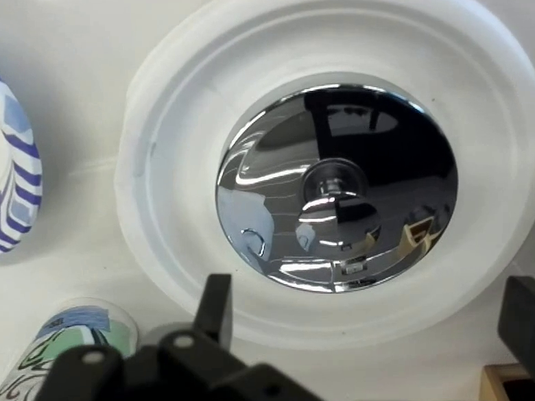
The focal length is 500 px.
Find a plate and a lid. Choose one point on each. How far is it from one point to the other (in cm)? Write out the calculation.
Plate: at (164, 164), depth ≈ 26.8 cm
Lid: at (335, 233), depth ≈ 28.6 cm
Gap in the image plane ≈ 10.1 cm
Depth gap = 28.6 − 26.8 = 1.8 cm
Straight-line distance = √(gap in the image plane² + depth gap²) = √(10.1² + 1.8²) = 10.3 cm
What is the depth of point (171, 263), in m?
0.301
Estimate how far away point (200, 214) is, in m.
0.293
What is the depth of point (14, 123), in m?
0.221
